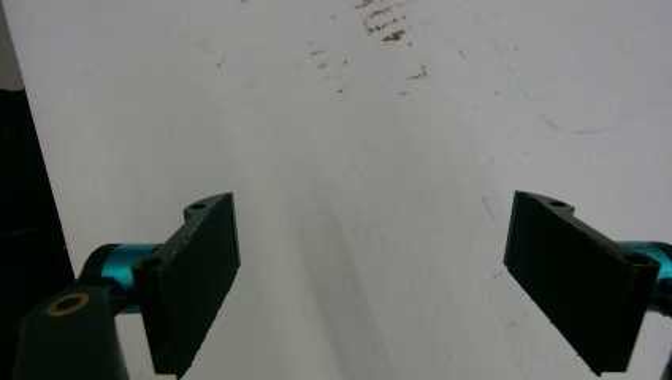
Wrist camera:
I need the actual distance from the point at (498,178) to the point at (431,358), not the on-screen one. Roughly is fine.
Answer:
Approximately 11 cm.
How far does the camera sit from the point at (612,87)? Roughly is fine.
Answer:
Approximately 23 cm.
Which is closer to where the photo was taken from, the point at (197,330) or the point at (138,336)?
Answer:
The point at (197,330).
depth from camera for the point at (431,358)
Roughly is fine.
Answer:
Approximately 19 cm.
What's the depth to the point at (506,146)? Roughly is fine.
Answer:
Approximately 22 cm.
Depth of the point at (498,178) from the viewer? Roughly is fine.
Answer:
Approximately 21 cm.
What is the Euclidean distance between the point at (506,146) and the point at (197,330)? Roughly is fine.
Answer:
Approximately 21 cm.
